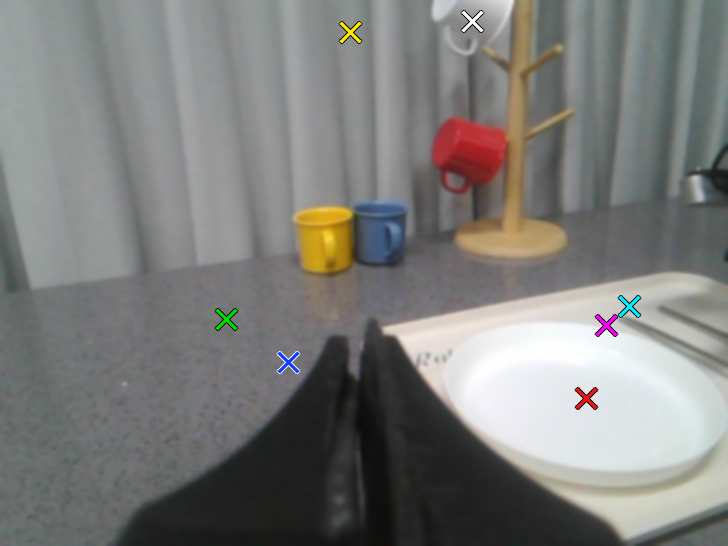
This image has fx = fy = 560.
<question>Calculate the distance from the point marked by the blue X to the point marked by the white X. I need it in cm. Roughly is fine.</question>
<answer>43 cm.</answer>
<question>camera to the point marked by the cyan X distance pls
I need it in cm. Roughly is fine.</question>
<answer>56 cm.</answer>
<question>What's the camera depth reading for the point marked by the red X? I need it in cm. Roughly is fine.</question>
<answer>41 cm.</answer>
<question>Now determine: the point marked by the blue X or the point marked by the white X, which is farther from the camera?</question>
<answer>The point marked by the white X.</answer>
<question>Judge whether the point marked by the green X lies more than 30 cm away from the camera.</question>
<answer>Yes.</answer>
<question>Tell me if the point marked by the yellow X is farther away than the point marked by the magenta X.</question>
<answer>Yes.</answer>
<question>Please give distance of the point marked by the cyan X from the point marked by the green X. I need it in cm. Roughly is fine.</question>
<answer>41 cm.</answer>
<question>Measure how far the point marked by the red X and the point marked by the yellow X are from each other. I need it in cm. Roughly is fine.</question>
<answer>55 cm.</answer>
